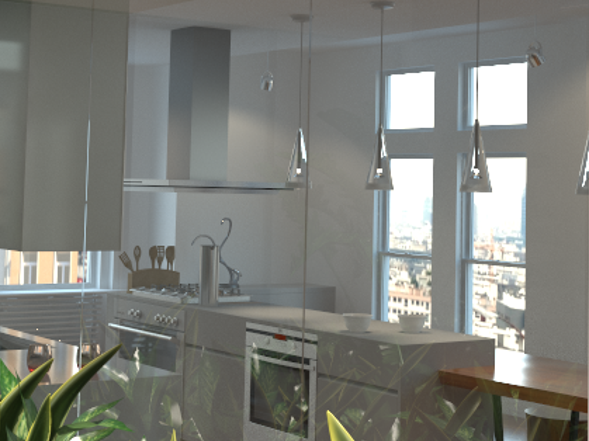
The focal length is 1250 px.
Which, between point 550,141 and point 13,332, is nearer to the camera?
point 550,141

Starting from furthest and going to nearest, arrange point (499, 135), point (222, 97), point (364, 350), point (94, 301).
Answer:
point (94, 301) > point (222, 97) > point (364, 350) > point (499, 135)

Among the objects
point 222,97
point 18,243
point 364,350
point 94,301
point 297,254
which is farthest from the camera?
point 18,243

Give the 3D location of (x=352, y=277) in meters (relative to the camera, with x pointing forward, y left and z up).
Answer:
(2.88, -0.13, -0.13)

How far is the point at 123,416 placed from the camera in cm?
378

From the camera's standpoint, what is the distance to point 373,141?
2821mm

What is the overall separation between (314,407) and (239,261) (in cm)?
47

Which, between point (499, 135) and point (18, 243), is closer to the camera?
point (499, 135)

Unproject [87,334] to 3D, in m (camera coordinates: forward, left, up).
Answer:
(3.97, 0.65, -0.36)

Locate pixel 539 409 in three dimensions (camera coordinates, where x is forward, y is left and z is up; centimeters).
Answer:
(241, -46, -36)

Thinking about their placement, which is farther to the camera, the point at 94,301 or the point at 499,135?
the point at 94,301

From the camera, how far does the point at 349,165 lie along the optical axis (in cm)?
289

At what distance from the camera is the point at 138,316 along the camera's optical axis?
3707mm

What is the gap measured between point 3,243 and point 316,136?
6.31 feet

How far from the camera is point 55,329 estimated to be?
4.17 m

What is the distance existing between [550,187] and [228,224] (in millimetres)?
1142

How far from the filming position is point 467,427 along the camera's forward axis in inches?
101

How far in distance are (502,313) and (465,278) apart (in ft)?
0.40

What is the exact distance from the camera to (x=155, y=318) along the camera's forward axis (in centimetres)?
363

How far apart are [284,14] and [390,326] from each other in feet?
2.80

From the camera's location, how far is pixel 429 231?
2.67 meters

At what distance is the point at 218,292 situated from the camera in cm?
335

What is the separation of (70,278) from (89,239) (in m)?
0.18
